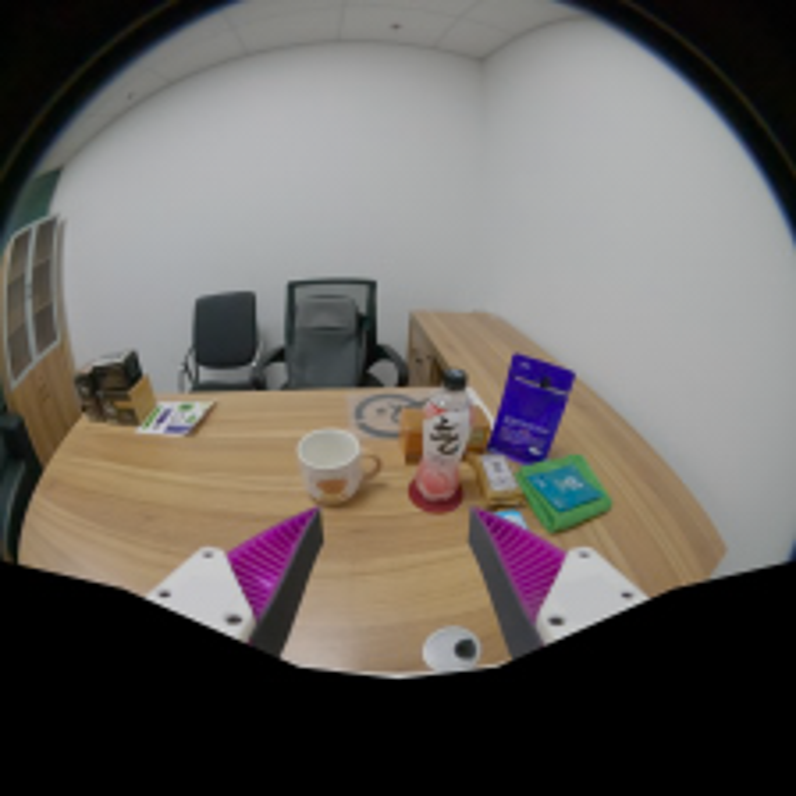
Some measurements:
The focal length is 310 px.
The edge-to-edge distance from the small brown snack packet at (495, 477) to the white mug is 16 cm.
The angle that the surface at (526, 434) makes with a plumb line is 11°.
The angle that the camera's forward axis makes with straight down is 60°.
